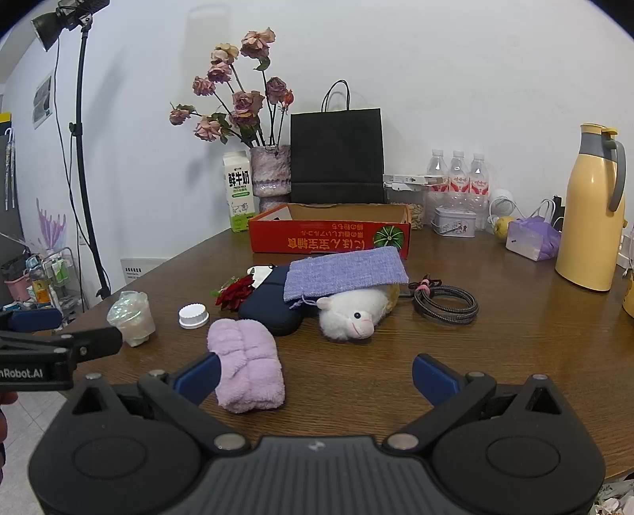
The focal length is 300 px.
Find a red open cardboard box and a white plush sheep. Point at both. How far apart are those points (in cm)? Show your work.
Red open cardboard box: at (329, 238), depth: about 56.1 cm
White plush sheep: at (349, 315), depth: about 29.8 cm
Difference across the image: about 12.2 cm
Depth difference = 56.1 - 29.8 = 26.3 cm
Straight-line distance = sqrt(difference across the image^2 + depth difference^2) = sqrt(12.2^2 + 26.3^2) = 29.0 cm
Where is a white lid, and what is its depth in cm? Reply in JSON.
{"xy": [193, 316], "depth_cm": 34.8}
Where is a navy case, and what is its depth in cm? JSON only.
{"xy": [270, 305], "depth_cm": 33.7}
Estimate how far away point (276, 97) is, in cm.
62.5
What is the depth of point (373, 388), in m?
0.248
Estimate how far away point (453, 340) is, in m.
0.300
